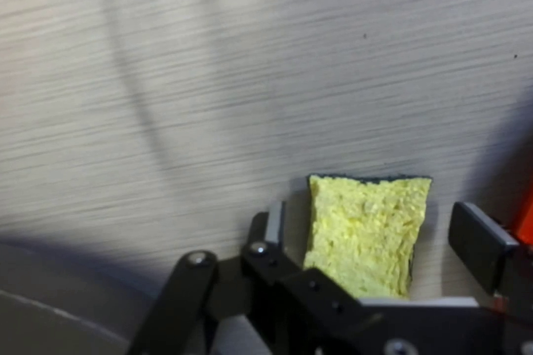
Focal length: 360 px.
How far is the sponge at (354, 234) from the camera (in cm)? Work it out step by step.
Physical size: about 4.7 cm
Edge pixels: (309, 232), (417, 238)
Size in the image = sqrt((417 - 309)^2 + (238 - 232)^2) = 108 px
Distance = focal length * physical size / size in the image = 360 * 4.7 / 108 = 15.7 cm
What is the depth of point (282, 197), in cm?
17.2
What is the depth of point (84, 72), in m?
0.15
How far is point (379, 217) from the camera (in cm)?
15.5
